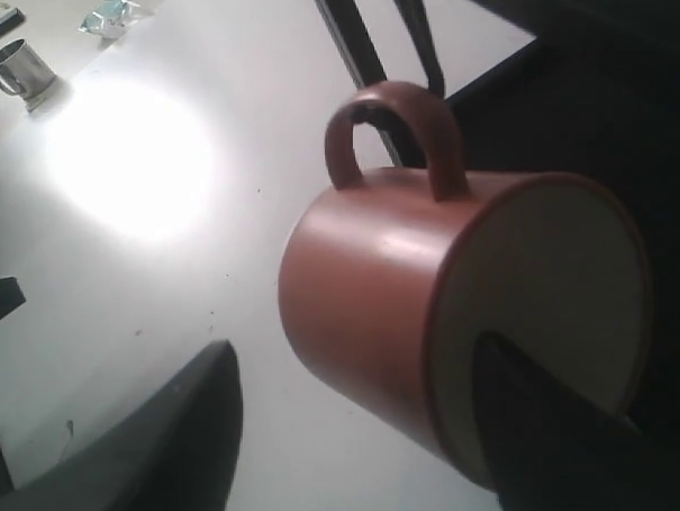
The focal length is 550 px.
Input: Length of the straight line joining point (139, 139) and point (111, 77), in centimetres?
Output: 23.0 centimetres
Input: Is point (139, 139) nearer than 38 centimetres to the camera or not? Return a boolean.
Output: false
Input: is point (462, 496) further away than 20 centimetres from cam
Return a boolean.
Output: true
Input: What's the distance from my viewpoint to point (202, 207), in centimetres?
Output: 61.1 centimetres
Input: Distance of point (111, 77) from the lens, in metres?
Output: 0.906 metres
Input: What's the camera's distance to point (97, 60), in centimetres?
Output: 97.1 centimetres
